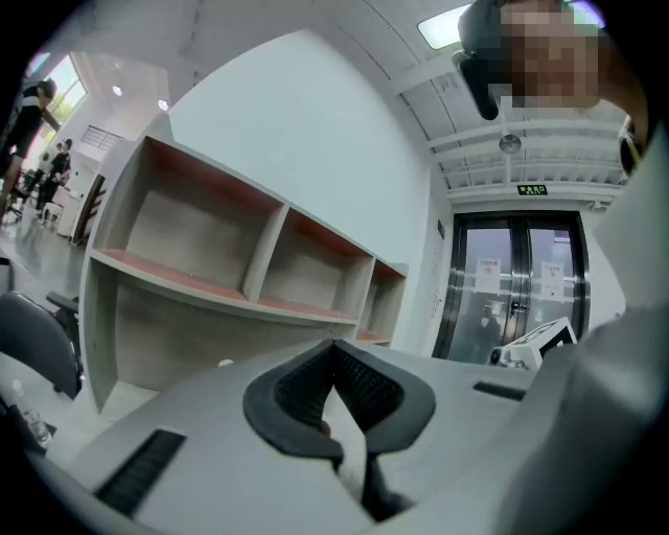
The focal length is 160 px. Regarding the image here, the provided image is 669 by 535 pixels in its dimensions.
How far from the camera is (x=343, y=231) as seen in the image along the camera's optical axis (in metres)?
0.58

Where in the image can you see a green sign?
(532, 191)

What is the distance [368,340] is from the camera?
50.5 centimetres

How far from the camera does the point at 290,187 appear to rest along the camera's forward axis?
1.436 ft

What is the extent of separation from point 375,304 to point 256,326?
0.52 m

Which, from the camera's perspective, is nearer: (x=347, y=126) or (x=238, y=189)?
(x=238, y=189)

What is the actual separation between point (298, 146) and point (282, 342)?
62.8 cm

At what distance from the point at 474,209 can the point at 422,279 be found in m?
1.73

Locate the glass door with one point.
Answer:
[512,282]

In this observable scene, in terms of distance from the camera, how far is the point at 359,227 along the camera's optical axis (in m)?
0.64

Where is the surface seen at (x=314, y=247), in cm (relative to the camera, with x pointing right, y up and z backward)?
(-6.5, 5.6, -50.3)

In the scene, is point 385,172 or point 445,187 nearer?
point 385,172

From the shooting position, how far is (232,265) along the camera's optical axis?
0.36 m

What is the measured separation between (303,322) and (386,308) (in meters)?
0.38

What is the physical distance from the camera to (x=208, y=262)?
0.32 m

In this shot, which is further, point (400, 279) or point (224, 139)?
point (400, 279)

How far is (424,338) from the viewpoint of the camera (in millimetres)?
1454

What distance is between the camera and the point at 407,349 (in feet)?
3.72

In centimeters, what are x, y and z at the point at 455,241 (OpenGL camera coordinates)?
(180.7, 33.9, -200.7)
